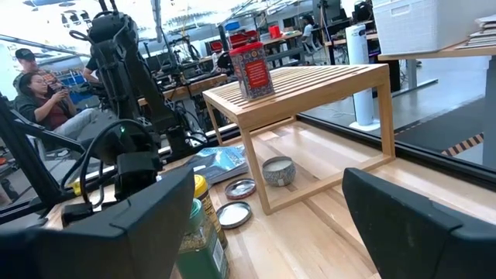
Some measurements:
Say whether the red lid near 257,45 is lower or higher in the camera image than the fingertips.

higher

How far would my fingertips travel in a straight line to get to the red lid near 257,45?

309 millimeters

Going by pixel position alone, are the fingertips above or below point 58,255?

above

